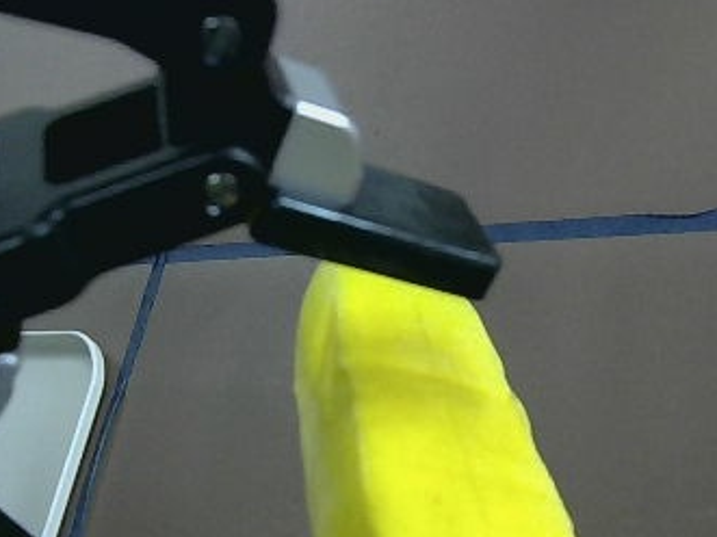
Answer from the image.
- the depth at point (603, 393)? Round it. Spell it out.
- forty centimetres
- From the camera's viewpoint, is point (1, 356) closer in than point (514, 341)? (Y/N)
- Y
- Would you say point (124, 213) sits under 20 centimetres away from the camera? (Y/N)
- Y
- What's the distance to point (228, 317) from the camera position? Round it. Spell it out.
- fifty-three centimetres
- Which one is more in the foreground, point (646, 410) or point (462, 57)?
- point (646, 410)
